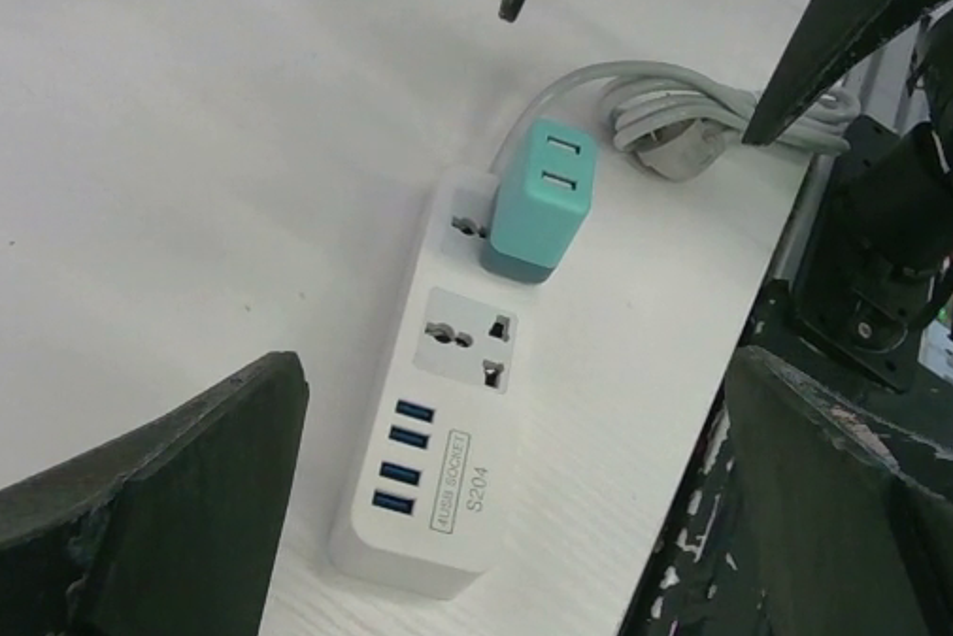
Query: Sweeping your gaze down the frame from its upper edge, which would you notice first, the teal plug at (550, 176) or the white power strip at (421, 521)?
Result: the teal plug
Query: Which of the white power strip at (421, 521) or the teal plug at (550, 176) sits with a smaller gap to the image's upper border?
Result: the teal plug
